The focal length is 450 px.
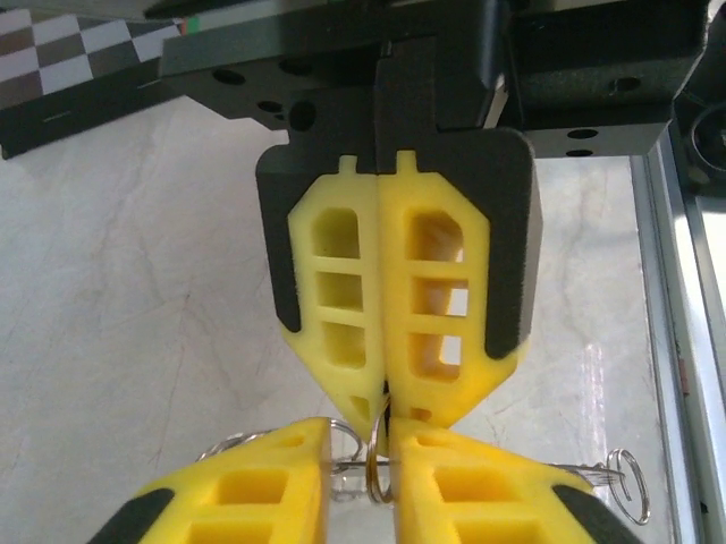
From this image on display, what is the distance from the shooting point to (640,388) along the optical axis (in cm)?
23.6

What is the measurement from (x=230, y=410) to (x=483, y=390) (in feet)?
0.647

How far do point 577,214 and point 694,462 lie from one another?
0.516ft

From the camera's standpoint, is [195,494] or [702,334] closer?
[195,494]

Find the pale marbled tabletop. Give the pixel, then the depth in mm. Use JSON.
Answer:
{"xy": [136, 283], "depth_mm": 298}

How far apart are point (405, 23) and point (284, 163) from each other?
33mm

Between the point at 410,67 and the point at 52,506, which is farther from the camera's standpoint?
the point at 52,506

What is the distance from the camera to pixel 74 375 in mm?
266

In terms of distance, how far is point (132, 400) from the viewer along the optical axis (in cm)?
25.4

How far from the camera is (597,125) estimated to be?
0.099m

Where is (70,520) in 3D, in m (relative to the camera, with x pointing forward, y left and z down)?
(0.224, 0.145, 0.126)

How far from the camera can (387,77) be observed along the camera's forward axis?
7.3cm

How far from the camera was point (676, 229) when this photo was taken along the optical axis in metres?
0.286

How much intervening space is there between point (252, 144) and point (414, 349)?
315 millimetres

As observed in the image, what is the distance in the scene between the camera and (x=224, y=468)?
0.231 ft

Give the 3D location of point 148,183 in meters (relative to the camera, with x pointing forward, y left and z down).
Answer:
(0.348, 0.164, -0.071)

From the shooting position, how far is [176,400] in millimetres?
252
